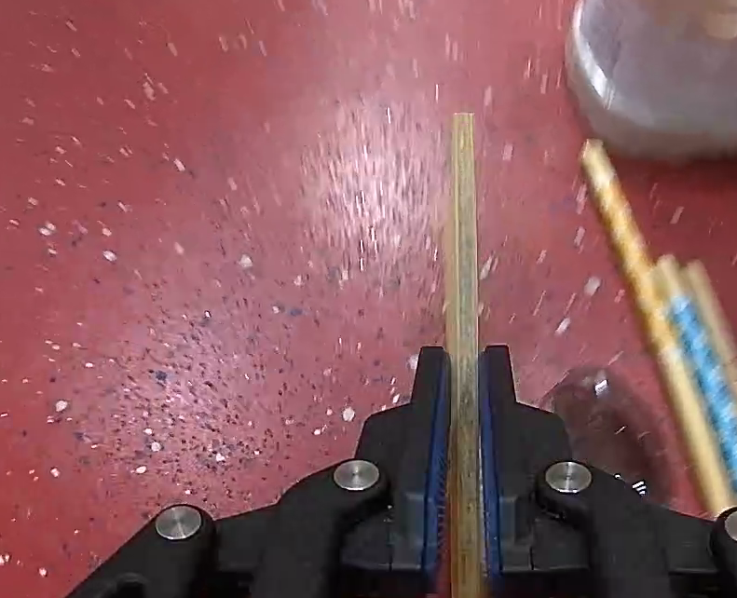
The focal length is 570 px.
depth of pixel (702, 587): 6.2cm
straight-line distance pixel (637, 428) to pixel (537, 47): 16.3cm
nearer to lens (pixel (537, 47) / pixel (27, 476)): Pixel (27, 476)
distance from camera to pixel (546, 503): 7.7cm
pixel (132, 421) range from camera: 16.2cm
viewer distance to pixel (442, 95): 21.1cm
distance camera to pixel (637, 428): 15.1cm
